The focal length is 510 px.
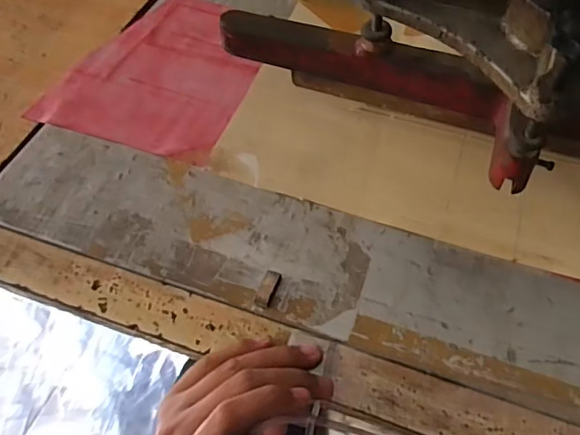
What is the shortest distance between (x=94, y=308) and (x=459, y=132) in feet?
1.010

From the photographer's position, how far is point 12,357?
132.0 cm

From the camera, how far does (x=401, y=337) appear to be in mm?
345

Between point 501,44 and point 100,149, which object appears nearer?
point 501,44

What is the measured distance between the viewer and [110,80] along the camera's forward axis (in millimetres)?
483

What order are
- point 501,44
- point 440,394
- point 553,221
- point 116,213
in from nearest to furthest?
point 501,44 < point 440,394 < point 553,221 < point 116,213

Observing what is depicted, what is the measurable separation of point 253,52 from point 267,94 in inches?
1.99

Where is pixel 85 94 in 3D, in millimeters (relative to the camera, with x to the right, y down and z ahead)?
(-180, -112, 475)

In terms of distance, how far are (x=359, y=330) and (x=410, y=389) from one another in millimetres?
49

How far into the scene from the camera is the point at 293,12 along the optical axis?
52.0cm

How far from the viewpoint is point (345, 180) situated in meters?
0.408

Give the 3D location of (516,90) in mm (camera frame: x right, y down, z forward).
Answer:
(134, -75, 277)

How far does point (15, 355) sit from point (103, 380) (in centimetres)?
23.0

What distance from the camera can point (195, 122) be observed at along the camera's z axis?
17.67 inches

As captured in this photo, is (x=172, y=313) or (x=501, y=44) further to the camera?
(x=172, y=313)

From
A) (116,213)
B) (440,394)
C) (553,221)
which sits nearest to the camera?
(440,394)

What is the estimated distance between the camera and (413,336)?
0.344 meters

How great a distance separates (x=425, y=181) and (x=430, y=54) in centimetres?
10.3

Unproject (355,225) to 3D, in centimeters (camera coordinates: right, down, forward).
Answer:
(5.1, 0.6, 38.7)

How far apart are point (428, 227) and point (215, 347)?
17.4cm

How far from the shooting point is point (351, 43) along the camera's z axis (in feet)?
1.222

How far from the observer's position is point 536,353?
0.330 meters

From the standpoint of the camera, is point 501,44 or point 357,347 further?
point 357,347
